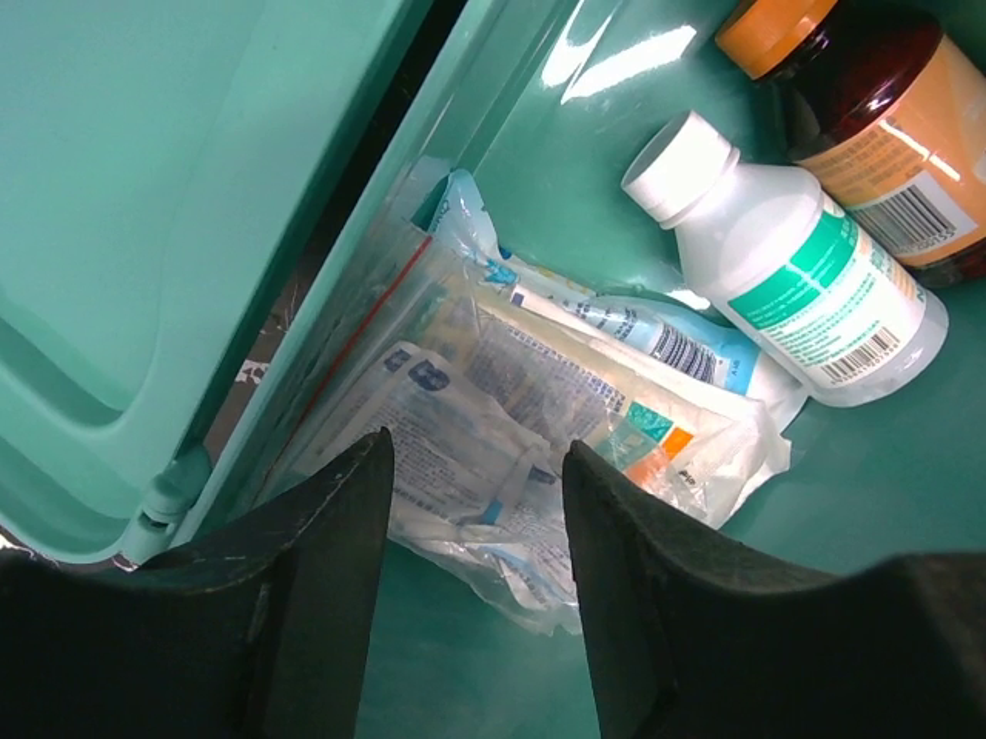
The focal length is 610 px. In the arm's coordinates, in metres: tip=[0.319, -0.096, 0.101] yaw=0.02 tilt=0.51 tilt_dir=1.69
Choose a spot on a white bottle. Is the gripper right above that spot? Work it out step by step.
White bottle: at (778, 257)
Where the gripper would land: (478, 427)
Gap right in the image: about 0.081 m
Gap up in the image: about 0.042 m
Image right, in the arm's axes = (cos(yaw), sin(yaw)) = (cos(0.02), sin(0.02)) = (1.000, 0.020)
Image up, in the arm's axes = (-sin(yaw), cos(yaw)) = (-0.020, 1.000)
Move = gap right * image right + gap up * image up = 0.081 * (1.000, 0.020) + 0.042 * (-0.020, 1.000) = (0.080, 0.044) m
Goal = tip + move = (0.319, -0.096) + (0.080, 0.044) = (0.399, -0.052) m
Distance to move = sqrt(0.080^2 + 0.044^2) = 0.091 m
Lined up (within 0.02 m)? 0.091 >= 0.02, so no
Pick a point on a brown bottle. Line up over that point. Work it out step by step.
Brown bottle: at (882, 96)
Where the gripper would land: (478, 427)
Gap right in the image: about 0.100 m
Gap up in the image: about 0.083 m
Image right, in the arm's axes = (cos(yaw), sin(yaw)) = (cos(0.02), sin(0.02)) = (1.000, 0.020)
Image up, in the arm's axes = (-sin(yaw), cos(yaw)) = (-0.020, 1.000)
Move = gap right * image right + gap up * image up = 0.100 * (1.000, 0.020) + 0.083 * (-0.020, 1.000) = (0.098, 0.085) m
Goal = tip + move = (0.319, -0.096) + (0.098, 0.085) = (0.417, -0.011) m
Distance to move = sqrt(0.098^2 + 0.085^2) = 0.130 m
Lined up before moving (within 0.02 m)? 0.130 >= 0.02, so no
